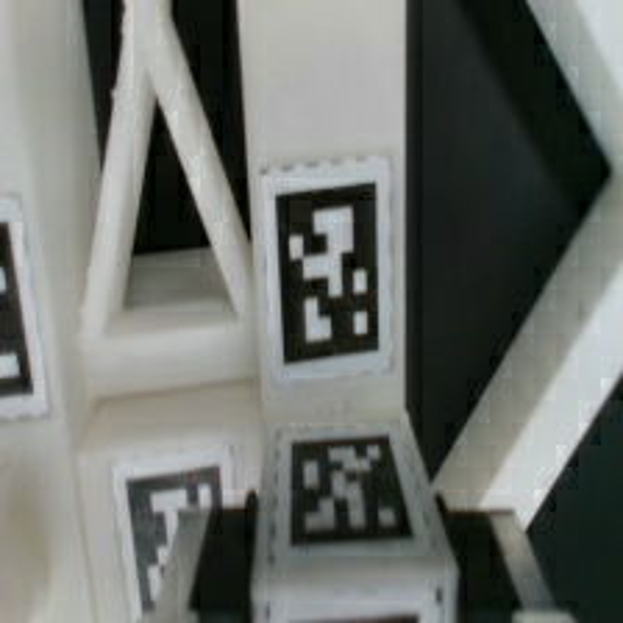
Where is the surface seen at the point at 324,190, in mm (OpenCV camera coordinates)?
(2, -20, 132)

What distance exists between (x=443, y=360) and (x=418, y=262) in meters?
0.029

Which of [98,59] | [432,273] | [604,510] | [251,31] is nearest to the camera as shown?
[251,31]

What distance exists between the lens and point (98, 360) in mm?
148

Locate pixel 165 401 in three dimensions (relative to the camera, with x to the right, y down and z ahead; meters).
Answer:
(-0.051, 0.018, 0.148)

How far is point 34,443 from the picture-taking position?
0.139 meters

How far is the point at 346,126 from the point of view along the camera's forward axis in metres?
0.130

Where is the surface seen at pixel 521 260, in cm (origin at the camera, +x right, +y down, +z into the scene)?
(9.0, -1.1, 19.2)

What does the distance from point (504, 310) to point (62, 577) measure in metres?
0.182

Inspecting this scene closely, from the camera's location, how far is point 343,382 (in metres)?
0.140

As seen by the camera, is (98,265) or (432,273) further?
(432,273)

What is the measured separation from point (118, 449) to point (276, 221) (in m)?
0.066

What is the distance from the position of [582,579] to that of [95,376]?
0.754 feet

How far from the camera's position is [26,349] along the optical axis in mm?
134

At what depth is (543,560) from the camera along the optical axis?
218 mm

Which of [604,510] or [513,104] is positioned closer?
[513,104]

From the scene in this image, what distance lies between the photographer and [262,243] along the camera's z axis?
134mm

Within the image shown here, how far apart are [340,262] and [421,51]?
0.240ft

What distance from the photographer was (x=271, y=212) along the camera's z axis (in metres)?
0.133

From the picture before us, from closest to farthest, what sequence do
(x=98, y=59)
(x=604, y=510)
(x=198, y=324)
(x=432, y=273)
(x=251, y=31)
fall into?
(x=251, y=31) < (x=198, y=324) < (x=98, y=59) < (x=432, y=273) < (x=604, y=510)

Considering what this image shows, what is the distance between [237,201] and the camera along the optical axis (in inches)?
7.09

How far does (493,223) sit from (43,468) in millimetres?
177

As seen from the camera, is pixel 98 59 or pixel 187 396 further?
pixel 98 59
